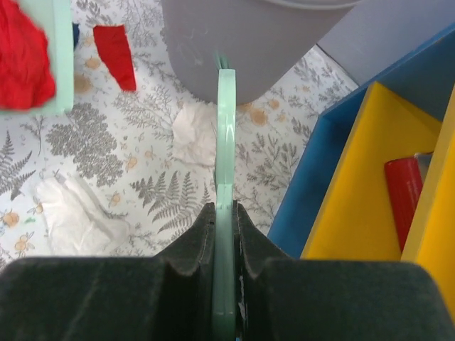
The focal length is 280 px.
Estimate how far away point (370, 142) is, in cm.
33.9
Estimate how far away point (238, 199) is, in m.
0.443
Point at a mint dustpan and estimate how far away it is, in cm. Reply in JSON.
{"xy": [51, 14], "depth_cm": 24.0}
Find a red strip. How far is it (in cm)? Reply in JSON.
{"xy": [111, 40], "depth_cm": 43.6}
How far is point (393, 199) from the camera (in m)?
0.325
